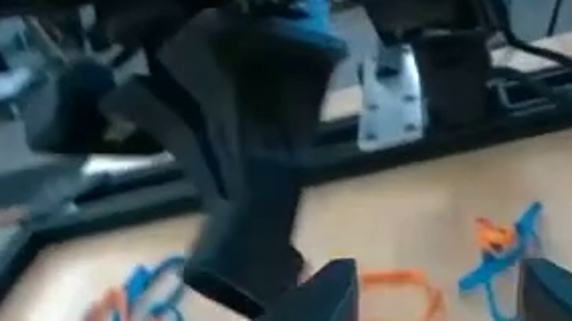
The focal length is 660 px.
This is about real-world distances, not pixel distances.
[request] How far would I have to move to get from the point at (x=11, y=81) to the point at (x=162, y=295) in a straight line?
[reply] 151.2 inches
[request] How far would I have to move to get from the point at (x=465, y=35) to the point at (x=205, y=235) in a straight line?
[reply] 11.9 inches
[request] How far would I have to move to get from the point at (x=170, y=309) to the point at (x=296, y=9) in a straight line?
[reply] 10.5 inches
